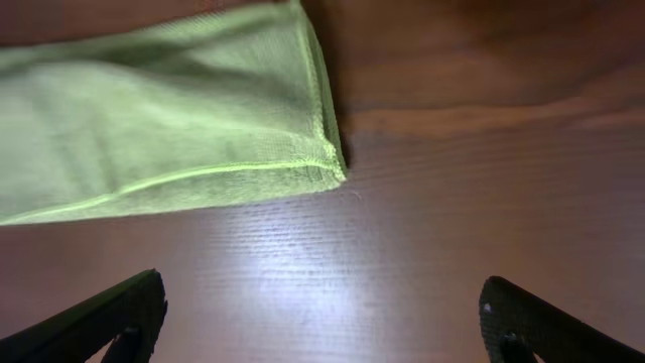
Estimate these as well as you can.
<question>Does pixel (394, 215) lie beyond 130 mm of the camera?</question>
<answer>yes</answer>
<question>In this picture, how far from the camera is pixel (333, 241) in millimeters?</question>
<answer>~212 mm</answer>
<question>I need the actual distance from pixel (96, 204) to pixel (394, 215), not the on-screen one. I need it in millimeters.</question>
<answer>~202 mm</answer>
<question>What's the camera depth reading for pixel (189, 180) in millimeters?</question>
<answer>~213 mm</answer>
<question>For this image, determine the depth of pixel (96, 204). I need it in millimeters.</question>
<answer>~224 mm</answer>
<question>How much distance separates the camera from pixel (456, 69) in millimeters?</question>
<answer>~176 mm</answer>
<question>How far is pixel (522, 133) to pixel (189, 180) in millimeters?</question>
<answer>~201 mm</answer>
